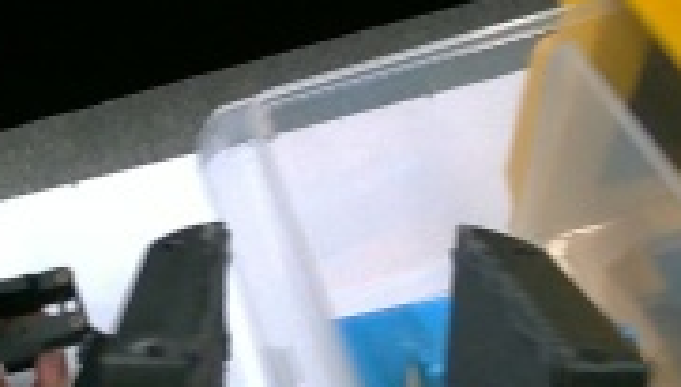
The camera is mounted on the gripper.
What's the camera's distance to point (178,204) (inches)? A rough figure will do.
~20 inches

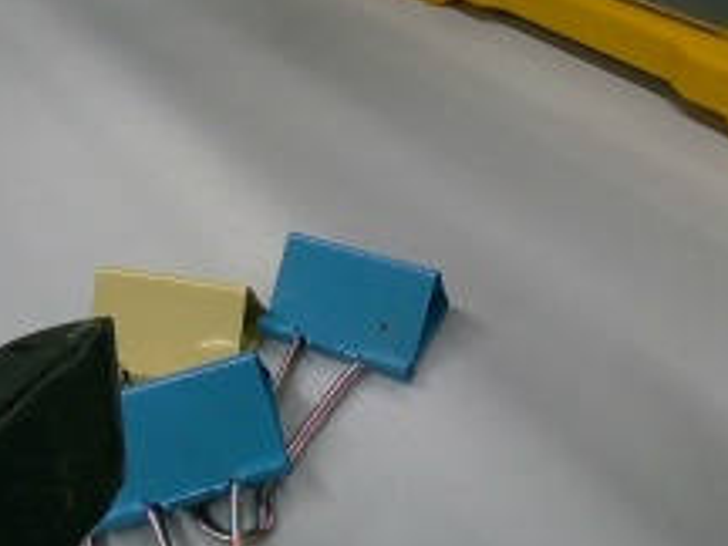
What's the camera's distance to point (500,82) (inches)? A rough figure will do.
~10 inches

